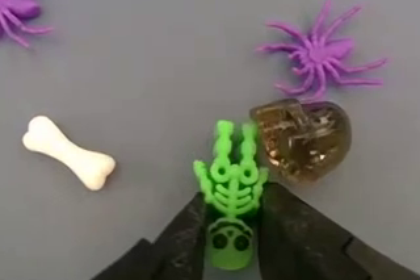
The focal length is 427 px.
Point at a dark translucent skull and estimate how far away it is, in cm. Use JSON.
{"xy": [302, 138], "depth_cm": 10.1}
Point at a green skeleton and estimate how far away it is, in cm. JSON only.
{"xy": [231, 201], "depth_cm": 9.7}
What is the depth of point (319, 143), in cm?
10.1
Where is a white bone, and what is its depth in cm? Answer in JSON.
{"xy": [68, 152], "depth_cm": 10.9}
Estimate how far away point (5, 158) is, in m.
0.11
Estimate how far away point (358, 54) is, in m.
0.12
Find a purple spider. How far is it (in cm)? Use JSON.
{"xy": [319, 49], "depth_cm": 11.4}
